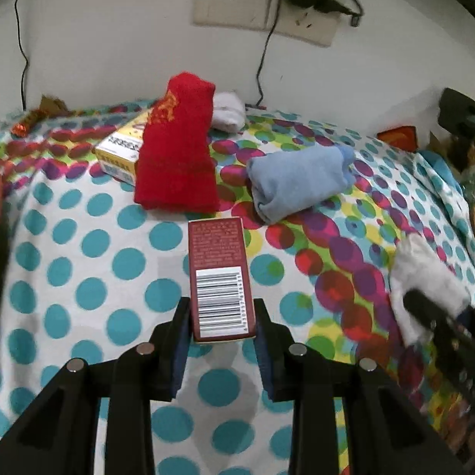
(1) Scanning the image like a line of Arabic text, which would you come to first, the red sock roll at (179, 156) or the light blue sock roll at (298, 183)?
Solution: the light blue sock roll
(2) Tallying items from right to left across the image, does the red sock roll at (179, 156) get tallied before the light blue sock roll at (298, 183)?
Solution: no
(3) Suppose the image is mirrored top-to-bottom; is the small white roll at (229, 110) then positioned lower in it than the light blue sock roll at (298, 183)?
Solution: yes
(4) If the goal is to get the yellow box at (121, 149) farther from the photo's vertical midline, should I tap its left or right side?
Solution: right
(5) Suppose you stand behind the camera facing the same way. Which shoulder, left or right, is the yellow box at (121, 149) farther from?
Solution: right
